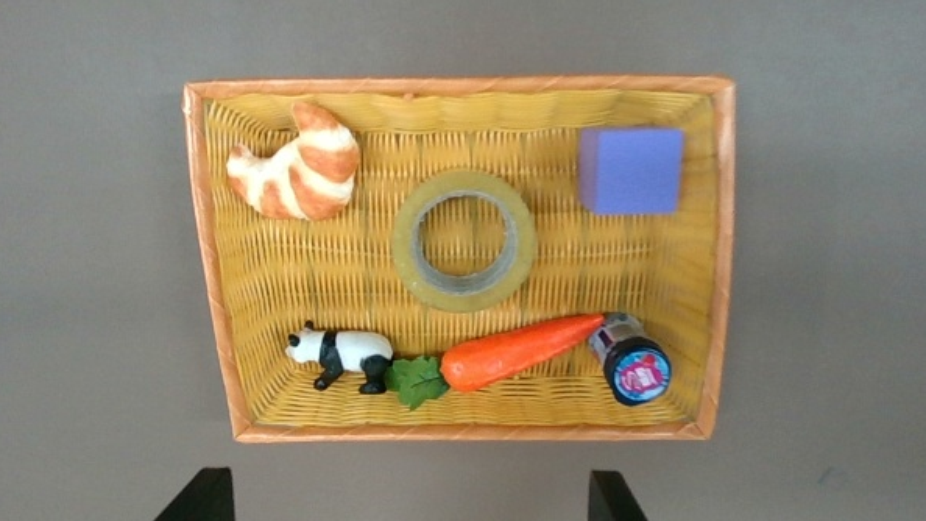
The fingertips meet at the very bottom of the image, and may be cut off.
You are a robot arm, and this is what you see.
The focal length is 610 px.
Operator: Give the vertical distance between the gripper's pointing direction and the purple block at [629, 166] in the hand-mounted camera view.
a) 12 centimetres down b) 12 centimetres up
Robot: b
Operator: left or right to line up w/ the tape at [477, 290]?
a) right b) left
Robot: a
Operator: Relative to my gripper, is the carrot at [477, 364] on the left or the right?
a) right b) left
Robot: a
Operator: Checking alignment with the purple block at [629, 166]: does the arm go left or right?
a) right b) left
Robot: a
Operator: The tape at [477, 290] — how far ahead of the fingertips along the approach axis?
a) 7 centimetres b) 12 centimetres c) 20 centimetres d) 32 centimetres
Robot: d
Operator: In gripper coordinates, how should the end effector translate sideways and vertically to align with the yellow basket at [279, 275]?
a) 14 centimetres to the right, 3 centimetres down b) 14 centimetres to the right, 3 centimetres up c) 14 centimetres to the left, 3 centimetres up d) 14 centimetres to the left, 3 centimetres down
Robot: c
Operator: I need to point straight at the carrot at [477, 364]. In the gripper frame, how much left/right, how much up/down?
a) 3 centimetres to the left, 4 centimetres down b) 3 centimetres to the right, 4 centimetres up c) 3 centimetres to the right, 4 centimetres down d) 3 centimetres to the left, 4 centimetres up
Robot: c
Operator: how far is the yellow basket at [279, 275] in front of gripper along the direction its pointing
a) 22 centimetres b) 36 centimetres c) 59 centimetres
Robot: b
